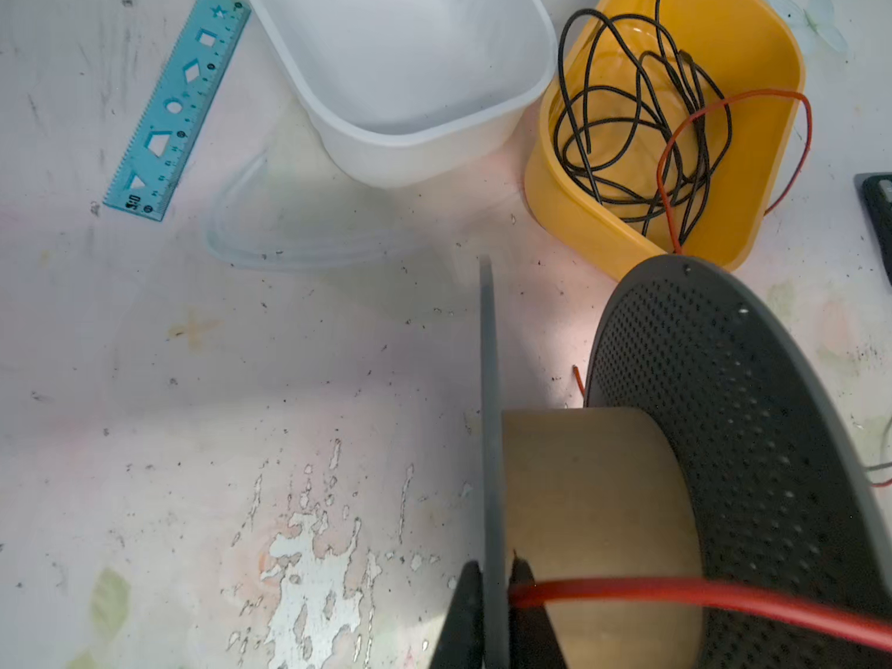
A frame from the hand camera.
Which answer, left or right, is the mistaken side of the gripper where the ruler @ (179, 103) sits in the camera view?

right

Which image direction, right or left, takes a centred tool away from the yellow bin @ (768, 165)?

left

